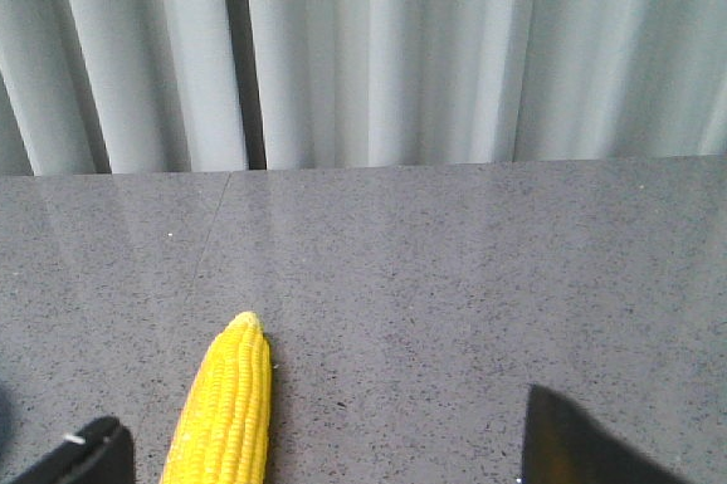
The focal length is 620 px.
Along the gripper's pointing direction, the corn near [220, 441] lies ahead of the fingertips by 16.4 cm.
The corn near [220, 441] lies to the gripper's left.
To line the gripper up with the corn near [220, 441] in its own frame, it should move 5.4 cm to the left and 11.0 cm down.
